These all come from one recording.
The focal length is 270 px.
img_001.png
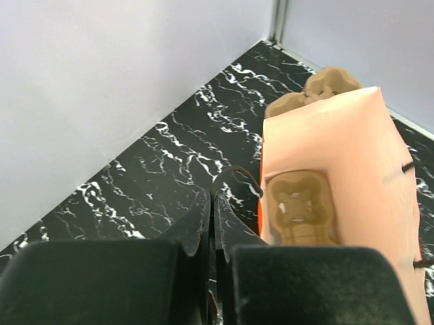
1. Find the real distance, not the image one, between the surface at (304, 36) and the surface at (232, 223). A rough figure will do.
About 73 cm, straight-line.
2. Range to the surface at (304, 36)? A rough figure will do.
Depth: 69 cm.
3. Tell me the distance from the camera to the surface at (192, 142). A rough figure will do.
The surface at (192, 142) sits about 61 cm away.
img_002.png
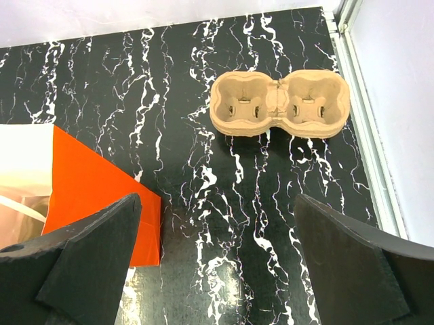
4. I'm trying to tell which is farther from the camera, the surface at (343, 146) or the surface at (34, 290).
The surface at (343, 146), I'd say.
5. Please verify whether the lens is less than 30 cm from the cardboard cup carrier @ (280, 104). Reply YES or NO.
NO
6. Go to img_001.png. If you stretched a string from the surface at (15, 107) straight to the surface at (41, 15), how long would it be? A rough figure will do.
roughly 13 cm
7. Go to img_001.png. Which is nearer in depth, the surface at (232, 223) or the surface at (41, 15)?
The surface at (232, 223), it seems.
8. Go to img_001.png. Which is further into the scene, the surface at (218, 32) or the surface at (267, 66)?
That would be the surface at (267, 66).
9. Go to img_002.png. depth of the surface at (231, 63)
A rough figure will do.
Looks like 53 cm.
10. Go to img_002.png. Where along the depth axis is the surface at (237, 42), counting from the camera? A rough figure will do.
Somewhere near 55 cm.
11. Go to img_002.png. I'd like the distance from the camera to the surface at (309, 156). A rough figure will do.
I'd estimate 45 cm.
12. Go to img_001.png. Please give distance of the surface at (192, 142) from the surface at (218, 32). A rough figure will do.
Close to 25 cm.
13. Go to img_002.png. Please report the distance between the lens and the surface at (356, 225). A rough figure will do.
Roughly 10 cm from the viewpoint.
